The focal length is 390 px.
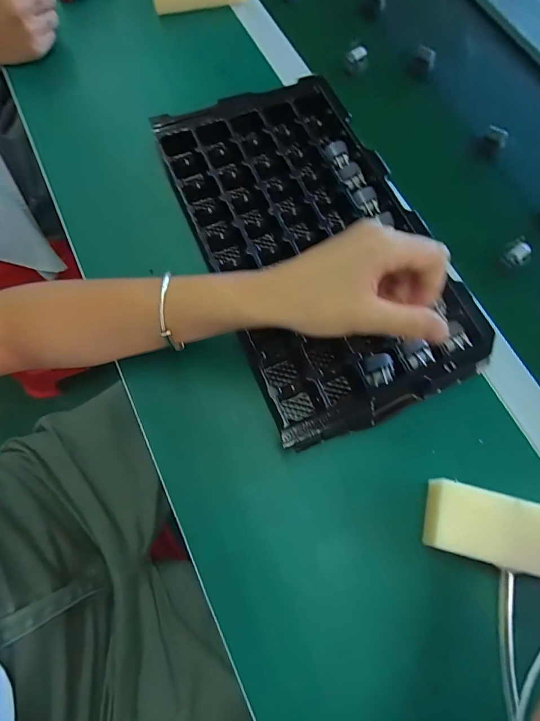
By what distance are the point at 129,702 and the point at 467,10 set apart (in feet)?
4.691

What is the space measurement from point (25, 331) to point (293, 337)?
21.0cm

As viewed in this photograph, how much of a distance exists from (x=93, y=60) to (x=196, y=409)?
0.481 m

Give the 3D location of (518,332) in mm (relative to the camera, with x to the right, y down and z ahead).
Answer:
(334, -38, 520)

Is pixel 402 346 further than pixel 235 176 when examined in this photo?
No

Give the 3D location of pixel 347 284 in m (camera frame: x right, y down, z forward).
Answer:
(0.048, -0.047, 0.240)

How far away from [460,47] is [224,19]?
82.3 cm

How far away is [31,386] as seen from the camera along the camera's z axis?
1.011m

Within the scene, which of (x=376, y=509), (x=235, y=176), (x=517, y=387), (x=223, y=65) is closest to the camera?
(x=376, y=509)

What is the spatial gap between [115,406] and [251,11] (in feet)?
1.806

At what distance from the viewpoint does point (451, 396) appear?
1.131 ft

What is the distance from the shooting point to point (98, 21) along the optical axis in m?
0.493

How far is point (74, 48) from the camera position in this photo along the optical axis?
47.9 cm

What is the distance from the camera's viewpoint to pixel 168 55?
20.53 inches

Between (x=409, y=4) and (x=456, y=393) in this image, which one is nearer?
(x=456, y=393)

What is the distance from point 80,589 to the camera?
14.16 inches

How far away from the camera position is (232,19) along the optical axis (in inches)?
20.40

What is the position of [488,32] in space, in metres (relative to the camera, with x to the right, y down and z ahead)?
(0.539, -0.808, 0.954)

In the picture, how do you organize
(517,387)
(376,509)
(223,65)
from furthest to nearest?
1. (223,65)
2. (517,387)
3. (376,509)

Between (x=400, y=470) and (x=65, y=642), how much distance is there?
32.9 cm

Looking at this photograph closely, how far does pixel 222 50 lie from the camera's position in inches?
20.86

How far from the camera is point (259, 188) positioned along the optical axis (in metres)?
0.378

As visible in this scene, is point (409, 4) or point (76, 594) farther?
point (409, 4)
